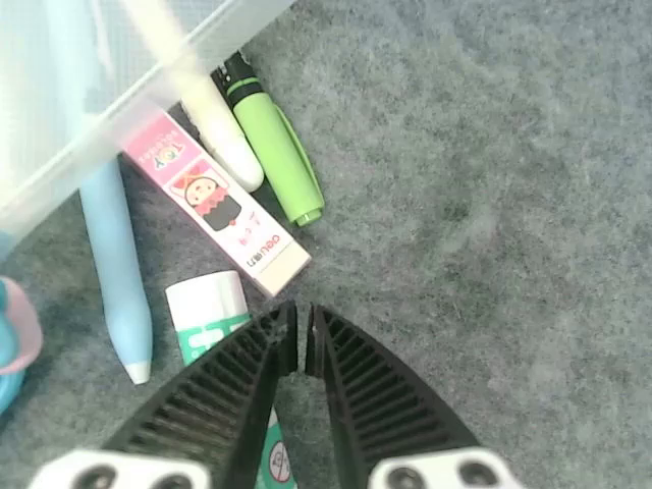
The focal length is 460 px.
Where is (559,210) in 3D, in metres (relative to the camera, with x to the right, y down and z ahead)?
(0.079, -0.012, 0.163)

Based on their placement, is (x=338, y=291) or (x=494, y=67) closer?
(x=338, y=291)

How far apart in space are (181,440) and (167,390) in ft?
0.043

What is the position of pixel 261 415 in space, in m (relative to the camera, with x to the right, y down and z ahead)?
(-0.016, 0.037, 0.101)

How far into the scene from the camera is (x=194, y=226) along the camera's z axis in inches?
5.36

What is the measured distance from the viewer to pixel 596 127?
0.172 meters

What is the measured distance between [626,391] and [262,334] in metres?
0.129

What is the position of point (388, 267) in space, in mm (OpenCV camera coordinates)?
(17, 7, 147)

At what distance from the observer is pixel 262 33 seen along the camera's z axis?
5.93 inches

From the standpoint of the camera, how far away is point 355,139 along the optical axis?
5.97 inches

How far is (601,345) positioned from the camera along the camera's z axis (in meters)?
0.159

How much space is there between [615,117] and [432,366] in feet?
0.388

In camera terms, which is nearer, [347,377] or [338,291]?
[347,377]

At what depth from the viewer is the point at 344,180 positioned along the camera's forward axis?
14.9cm

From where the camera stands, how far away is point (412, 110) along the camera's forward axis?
0.157 metres

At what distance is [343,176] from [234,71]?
45 millimetres

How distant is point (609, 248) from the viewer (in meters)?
0.165

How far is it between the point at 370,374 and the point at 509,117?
112mm

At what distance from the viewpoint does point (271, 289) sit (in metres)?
0.122

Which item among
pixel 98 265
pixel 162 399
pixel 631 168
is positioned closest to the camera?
pixel 162 399

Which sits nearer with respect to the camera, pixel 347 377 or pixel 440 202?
pixel 347 377

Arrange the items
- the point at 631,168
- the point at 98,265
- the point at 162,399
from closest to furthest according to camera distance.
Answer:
the point at 162,399, the point at 98,265, the point at 631,168

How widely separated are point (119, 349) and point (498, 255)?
0.393 feet
